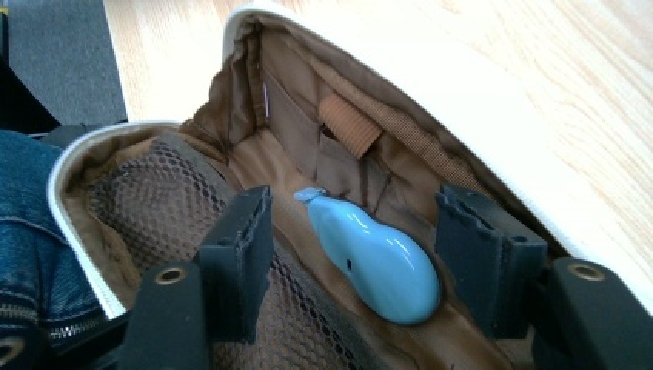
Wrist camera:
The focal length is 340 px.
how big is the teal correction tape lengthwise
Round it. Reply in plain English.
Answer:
Approximately 9 centimetres.
